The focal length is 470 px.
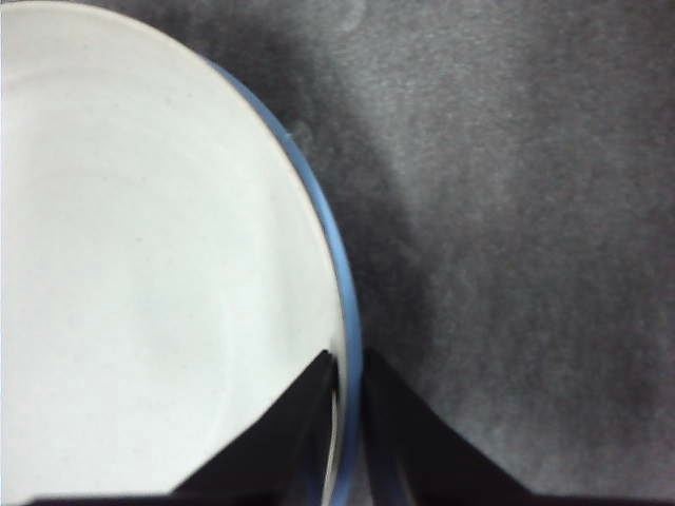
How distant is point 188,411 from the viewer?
0.147 metres

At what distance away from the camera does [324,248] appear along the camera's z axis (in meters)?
0.118

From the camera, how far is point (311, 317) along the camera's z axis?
0.127 metres

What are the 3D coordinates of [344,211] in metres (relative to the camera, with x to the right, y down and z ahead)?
(0.000, -0.012, 0.143)

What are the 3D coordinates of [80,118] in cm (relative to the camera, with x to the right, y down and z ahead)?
(-8.5, -4.3, 15.3)

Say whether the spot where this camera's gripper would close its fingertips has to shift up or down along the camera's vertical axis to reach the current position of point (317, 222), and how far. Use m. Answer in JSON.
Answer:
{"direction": "up", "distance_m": 0.037}

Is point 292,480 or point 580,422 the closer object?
point 292,480

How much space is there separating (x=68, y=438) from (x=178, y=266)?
0.071 metres

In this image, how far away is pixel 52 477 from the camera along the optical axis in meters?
0.159

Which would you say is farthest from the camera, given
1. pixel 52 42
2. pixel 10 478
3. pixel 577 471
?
pixel 10 478

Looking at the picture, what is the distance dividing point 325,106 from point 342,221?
0.037m

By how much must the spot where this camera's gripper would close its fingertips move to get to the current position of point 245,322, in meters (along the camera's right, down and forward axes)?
(-0.031, -0.009, 0.017)

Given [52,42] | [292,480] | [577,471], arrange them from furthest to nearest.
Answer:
[52,42] → [577,471] → [292,480]

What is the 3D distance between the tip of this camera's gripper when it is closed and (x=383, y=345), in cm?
1.6

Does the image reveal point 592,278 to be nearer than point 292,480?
No

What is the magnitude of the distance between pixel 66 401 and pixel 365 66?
0.146 metres

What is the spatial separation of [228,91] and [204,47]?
0.166 ft

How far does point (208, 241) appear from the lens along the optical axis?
145mm

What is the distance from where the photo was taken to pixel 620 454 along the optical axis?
0.114 m

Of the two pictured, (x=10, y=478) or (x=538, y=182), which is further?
(x=10, y=478)

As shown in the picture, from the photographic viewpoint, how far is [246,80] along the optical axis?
0.518ft

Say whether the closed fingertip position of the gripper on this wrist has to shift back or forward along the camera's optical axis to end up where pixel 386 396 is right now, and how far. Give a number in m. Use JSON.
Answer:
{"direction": "back", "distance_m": 0.029}

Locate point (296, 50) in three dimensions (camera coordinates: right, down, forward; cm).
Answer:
(-1.6, -6.4, 15.2)

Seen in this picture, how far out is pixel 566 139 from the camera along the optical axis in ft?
0.404

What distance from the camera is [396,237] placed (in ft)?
0.448

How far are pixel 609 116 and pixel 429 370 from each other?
0.263ft
